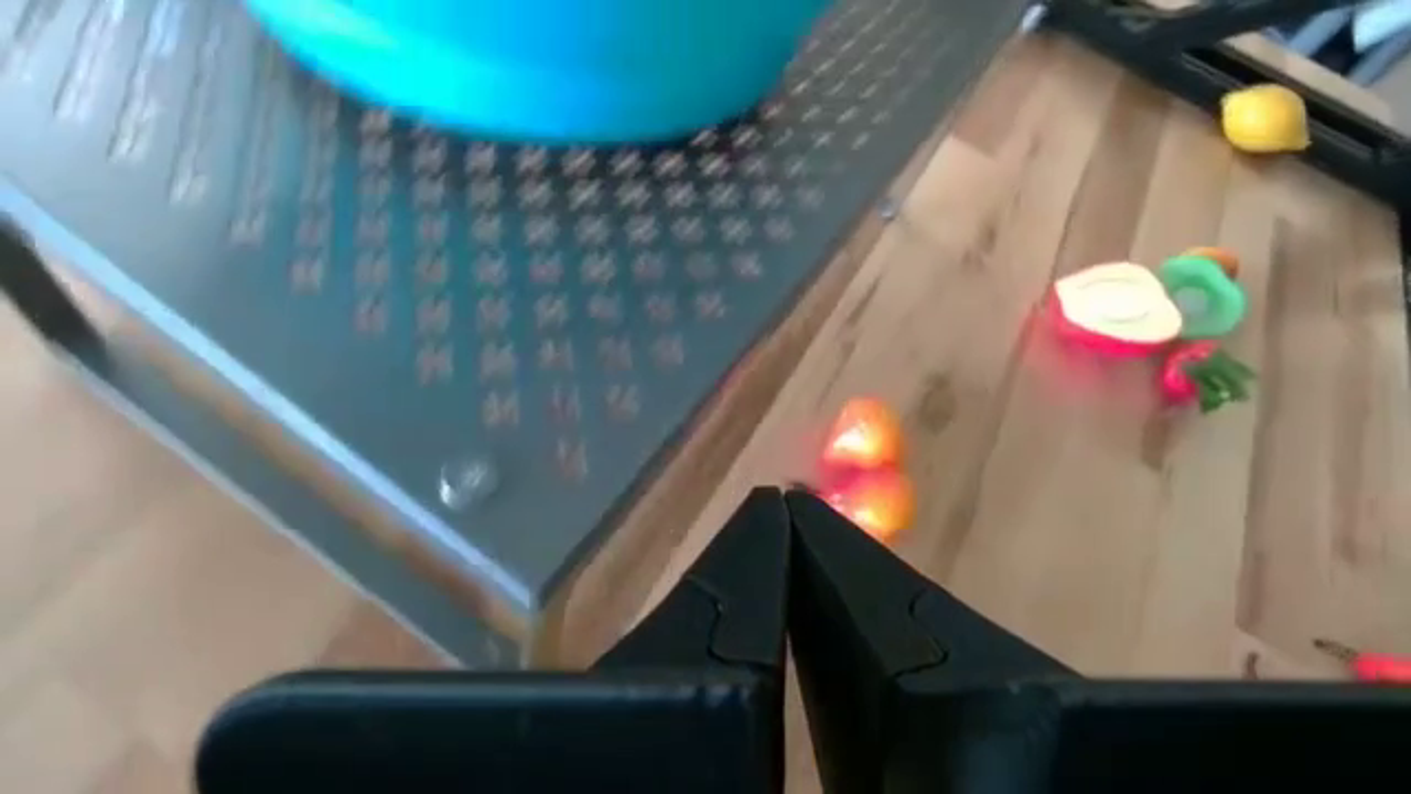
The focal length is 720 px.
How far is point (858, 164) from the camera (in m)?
0.185
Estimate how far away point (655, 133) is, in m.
0.159
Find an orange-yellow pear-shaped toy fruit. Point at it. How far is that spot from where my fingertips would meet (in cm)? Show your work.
Where the fingertips would meet: at (776, 528), depth: about 11.0 cm
Orange-yellow pear-shaped toy fruit: at (865, 440), depth: about 28.6 cm
Forward = object depth - fingertip depth = 28.6 - 11.0 = 17.6 cm
Right of the fingertips: about 5.2 cm
Down from the fingertips: about -0.4 cm
Total distance = sqrt(forward^2 + right^2 + down^2) = sqrt(17.6^2 + 5.2^2 + (-0.4)^2) = 18.4 cm
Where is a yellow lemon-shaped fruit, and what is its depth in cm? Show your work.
Position in the image: (1262, 109)
Edge pixels: (1265, 84), (1265, 151)
Span in the image = 151 - 84 = 67 px
Real span: about 4.7 cm
Distance from the camera = focal length * real span / span in the image = 720 * 4.7 / 67 = 50.5 cm
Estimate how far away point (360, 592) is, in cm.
23.4
